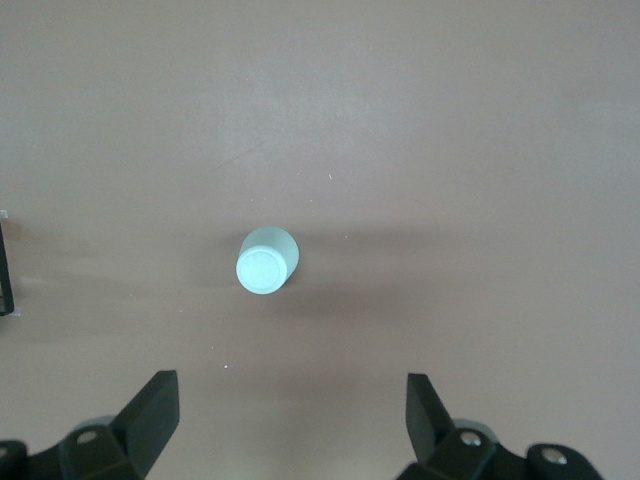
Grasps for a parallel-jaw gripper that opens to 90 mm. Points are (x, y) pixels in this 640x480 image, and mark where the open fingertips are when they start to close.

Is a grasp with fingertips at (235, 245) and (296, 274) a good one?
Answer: Yes

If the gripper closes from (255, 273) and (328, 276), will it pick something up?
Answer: No

